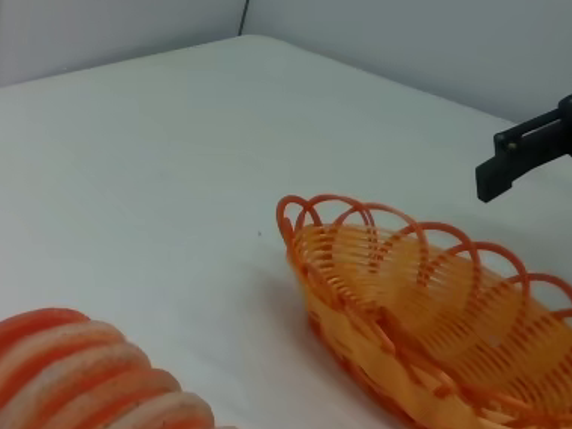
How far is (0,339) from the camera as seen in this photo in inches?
11.19

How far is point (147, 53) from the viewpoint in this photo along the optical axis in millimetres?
748

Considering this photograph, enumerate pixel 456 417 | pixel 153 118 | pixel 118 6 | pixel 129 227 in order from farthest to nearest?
pixel 118 6
pixel 153 118
pixel 129 227
pixel 456 417

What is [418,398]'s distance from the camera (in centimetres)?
34.1

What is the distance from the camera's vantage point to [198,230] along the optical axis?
0.472 meters

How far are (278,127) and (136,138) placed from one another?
0.410 feet

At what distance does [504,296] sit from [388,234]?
5.9 cm

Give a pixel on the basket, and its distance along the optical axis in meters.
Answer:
(459, 322), 0.423 meters

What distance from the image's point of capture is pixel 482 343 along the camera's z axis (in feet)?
1.357

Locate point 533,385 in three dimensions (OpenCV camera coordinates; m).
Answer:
(0.102, 0.071, 0.390)

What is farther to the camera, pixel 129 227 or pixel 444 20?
pixel 444 20

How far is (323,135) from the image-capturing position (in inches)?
26.18

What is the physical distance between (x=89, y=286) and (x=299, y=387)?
0.102 m

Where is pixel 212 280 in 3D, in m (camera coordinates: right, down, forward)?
(-0.035, 0.031, 0.428)

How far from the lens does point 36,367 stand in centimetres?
27.5

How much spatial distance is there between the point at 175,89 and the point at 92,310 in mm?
323

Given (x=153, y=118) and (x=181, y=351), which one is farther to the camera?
(x=153, y=118)

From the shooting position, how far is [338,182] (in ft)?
1.926
